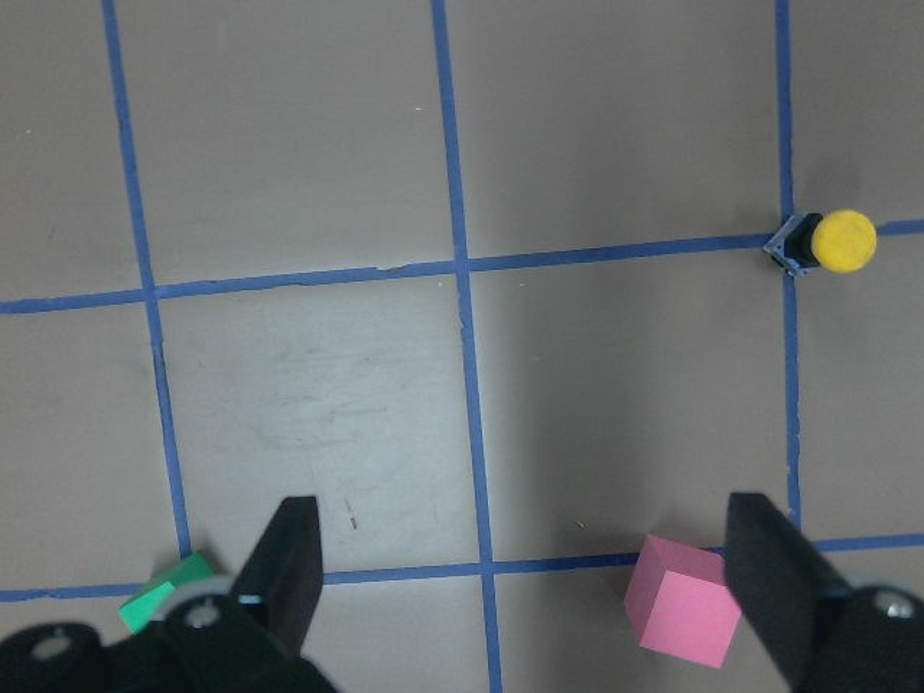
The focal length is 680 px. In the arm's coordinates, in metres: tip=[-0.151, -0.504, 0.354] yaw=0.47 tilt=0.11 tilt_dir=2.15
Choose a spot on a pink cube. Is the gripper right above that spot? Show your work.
Pink cube: at (683, 601)
Spot straight below the gripper: (505, 348)
Error right in the image: about 0.121 m
Error up in the image: about -0.172 m
Image right, in the arm's axes = (cos(yaw), sin(yaw)) = (cos(0.47), sin(0.47)) = (0.892, 0.453)
Image up, in the arm's axes = (-sin(yaw), cos(yaw)) = (-0.453, 0.892)
Move = error right * image right + error up * image up = 0.121 * (0.892, 0.453) + (-0.172) * (-0.453, 0.892) = (0.186, -0.099) m
New position = tip + move = (-0.151, -0.504) + (0.186, -0.099) = (0.035, -0.603) m
Length of the move = sqrt(0.186^2 + (-0.099)^2) = 0.211 m
Lined up (within 0.02 m)? 0.211 >= 0.02, so no
